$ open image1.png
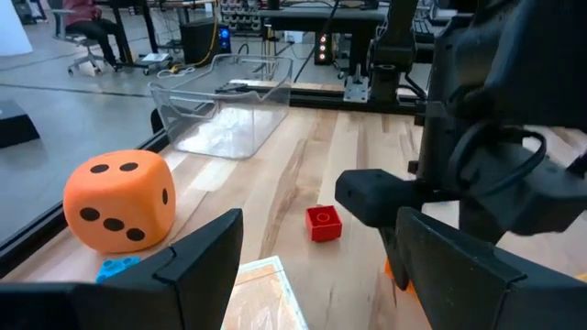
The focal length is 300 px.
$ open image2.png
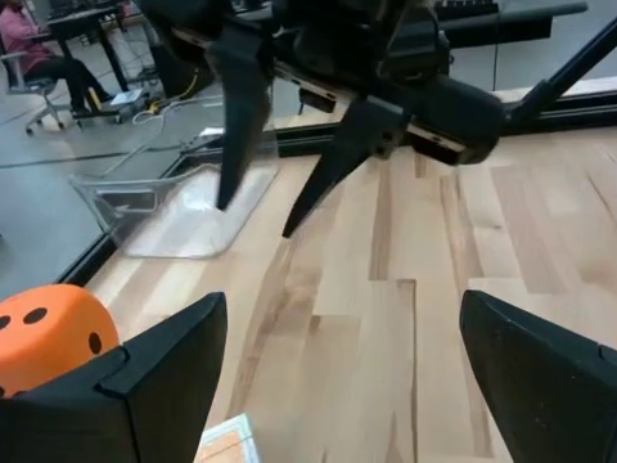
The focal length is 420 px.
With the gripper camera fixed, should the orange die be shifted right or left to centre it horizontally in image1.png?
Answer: right
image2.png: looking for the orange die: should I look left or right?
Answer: left
